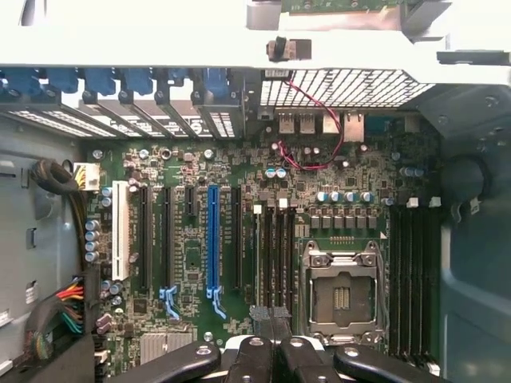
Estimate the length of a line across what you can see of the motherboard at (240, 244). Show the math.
True size ≈ 27.4 cm
Endpoints: (86, 258), (392, 232)
Size in the image = √((392 − 86)² + (258 − 232)²) = 307 px
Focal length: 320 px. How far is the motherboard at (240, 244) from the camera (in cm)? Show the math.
Depth = focal length × true size / size in the image = 320 × 27.4 / 307 = 28.6 cm
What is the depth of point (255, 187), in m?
0.285
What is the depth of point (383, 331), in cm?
28.3
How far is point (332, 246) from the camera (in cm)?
28.6
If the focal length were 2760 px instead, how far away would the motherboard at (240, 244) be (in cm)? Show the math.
Depth = focal length × true size / size in the image = 2760 × 27.4 / 307 = 246.3 cm
